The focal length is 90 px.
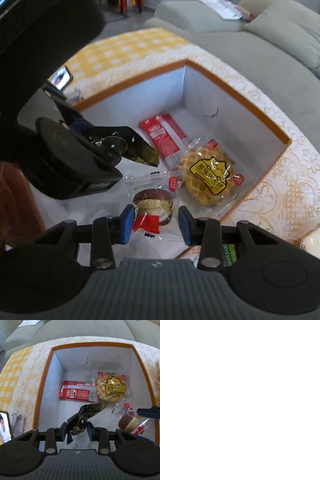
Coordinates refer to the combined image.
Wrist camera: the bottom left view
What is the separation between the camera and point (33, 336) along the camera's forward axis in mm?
512

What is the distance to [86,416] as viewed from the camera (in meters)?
0.138

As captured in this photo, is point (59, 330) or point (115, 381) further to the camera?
point (59, 330)

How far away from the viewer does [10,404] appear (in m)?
0.297

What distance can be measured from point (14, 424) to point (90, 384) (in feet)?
0.906

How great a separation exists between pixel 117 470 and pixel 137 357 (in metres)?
0.220

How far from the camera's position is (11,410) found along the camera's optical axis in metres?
0.287

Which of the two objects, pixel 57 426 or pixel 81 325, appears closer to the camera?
pixel 57 426

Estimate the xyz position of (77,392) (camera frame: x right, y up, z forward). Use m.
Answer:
(-0.006, 0.022, 0.260)

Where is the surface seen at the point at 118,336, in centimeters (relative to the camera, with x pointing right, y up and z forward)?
(21.3, 34.6, 38.0)

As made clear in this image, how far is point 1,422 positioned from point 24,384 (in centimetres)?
18.5

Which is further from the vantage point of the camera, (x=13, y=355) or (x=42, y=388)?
(x=13, y=355)

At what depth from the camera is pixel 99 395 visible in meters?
0.233

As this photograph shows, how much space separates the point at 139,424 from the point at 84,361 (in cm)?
21.9

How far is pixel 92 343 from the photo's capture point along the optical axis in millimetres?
197

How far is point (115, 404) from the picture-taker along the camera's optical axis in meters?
0.239

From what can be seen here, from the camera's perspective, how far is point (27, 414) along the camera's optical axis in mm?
270
